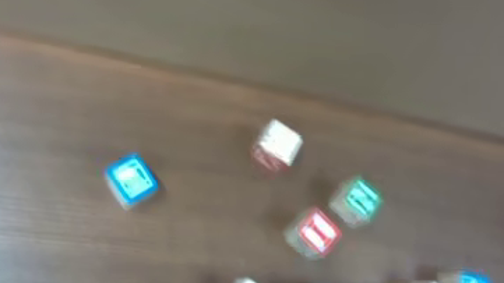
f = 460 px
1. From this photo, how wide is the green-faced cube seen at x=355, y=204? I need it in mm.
39
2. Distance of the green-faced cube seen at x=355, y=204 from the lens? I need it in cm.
40.9
